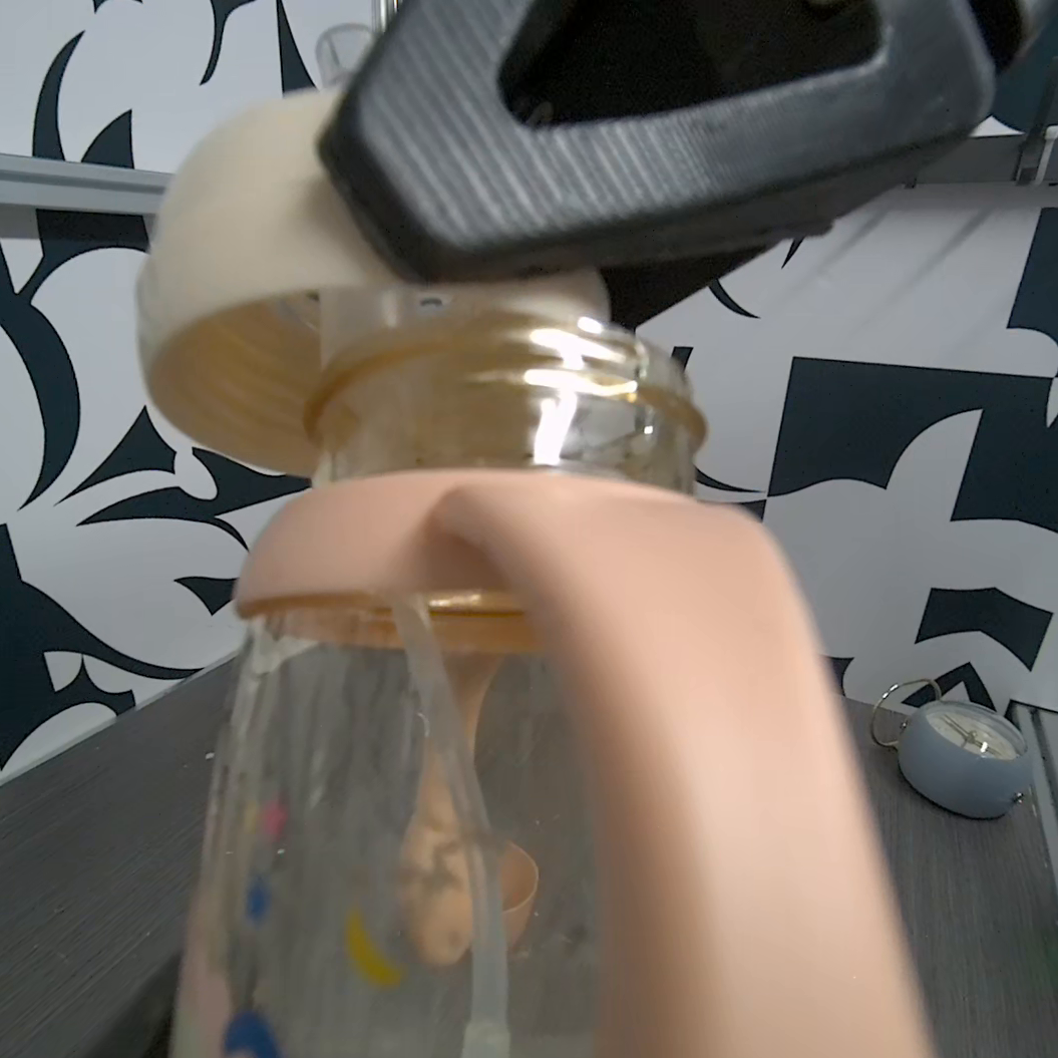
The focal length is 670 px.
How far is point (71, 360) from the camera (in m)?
0.55
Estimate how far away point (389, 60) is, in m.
0.06
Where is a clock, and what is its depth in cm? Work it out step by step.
Pixel: (962, 749)
Edge pixels: (921, 793), (979, 705)
Span in the image = sqrt((979 - 921)^2 + (793 - 705)^2) = 105 px
Actual span: about 8.7 cm
Distance from the camera = focal length * actual span / span in the image = 670 * 8.7 / 105 = 55.5 cm
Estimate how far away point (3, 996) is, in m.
0.38
